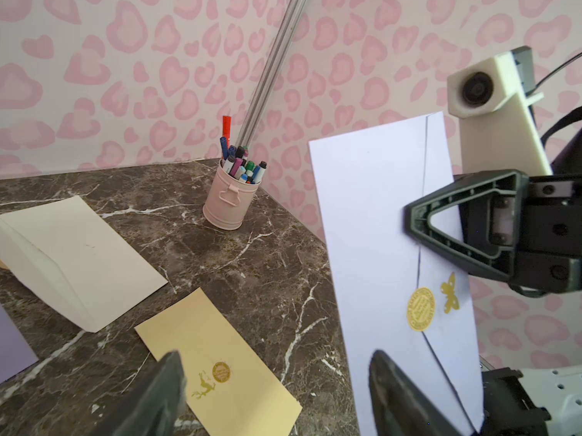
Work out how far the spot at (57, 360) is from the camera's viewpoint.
It's roughly 0.259m from the lens.
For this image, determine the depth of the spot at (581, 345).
Somewhere near 0.585m.
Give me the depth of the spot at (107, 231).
I'd estimate 0.400m.
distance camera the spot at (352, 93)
Around 0.686m.
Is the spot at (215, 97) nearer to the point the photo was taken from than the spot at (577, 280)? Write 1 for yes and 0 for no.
0
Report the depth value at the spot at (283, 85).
Somewhere near 0.766m.
